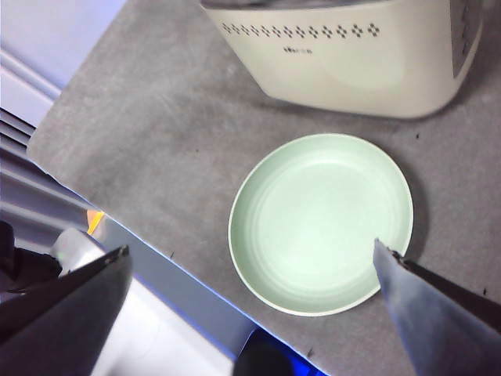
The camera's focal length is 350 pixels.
What is the forward (approach-axis) distance from the jaw tips to the toaster at (352, 55)?
(a) 5.3 in
(b) 14.0 in
(c) 8.6 in
(d) 22.9 in
Answer: c
What is the forward (approach-axis) distance from the jaw tips to the plate at (258, 175)?
(a) 11.5 in
(b) 6.0 in
(c) 22.0 in
(d) 42.2 in
Answer: a
To get my fingers lined up with the toaster at (352, 55), which way and how far do I move sideways?
(a) right by 3.4 in
(b) left by 3.4 in
Answer: a
Compute the up-down displacement of the toaster at (352, 55) from the gripper's pointing axis in the tool frame.
(a) up by 2.7 in
(b) down by 2.7 in
Answer: a
